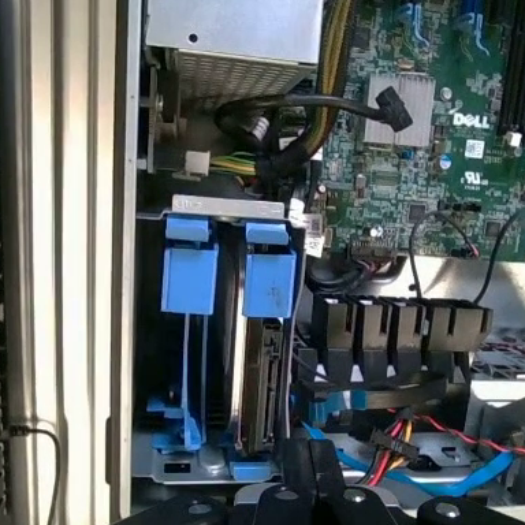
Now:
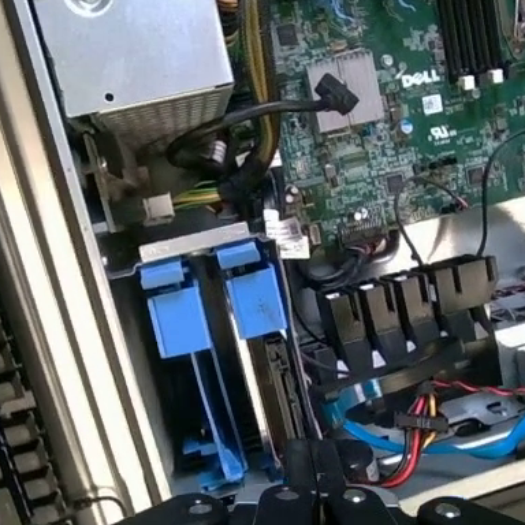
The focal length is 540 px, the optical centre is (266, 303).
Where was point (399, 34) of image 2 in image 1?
[465, 73]
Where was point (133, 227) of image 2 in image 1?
[162, 174]
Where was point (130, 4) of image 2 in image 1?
out of view
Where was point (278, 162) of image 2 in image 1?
[319, 156]
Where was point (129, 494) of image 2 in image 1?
[67, 435]
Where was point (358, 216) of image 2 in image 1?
[374, 233]
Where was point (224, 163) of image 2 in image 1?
[263, 141]
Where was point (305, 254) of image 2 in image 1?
[318, 253]
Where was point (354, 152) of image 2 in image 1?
[389, 171]
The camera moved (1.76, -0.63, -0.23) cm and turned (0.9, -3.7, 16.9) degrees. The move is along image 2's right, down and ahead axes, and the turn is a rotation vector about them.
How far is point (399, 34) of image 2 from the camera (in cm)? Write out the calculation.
Same point in image 1: (465, 73)
Lens distortion: small
Corrected for the turn = (465, 73) rotated by (-0.9, 3.7, -16.9) degrees = (427, 24)
Shift in x = 427 - 399 = 28 px
Pixels from centre = 427 - 266 = 161 px
Depth = (focal length × move right - pixels from centre × move ahead) / shift = (540 × 1.76 - 161 × (-0.23)) / 28 = (950.4 - (-37.03)) / 28 = 987.43 / 28 = 35.3 cm
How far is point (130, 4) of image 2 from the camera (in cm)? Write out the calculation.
Same point in image 1: out of view, so can't triangulate
Depth ≈ 19.0 cm
